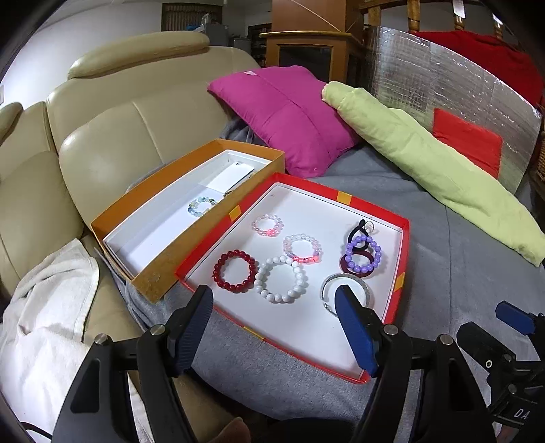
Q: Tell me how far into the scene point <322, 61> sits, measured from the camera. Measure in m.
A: 0.675 m
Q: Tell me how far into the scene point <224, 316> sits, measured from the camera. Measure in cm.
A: 23.6 cm
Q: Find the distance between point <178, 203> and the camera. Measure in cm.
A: 37.3 cm
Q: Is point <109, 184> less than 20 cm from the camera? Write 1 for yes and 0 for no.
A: 0
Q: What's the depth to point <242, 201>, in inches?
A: 13.2 in
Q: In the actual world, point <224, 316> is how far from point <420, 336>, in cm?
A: 25.4 cm
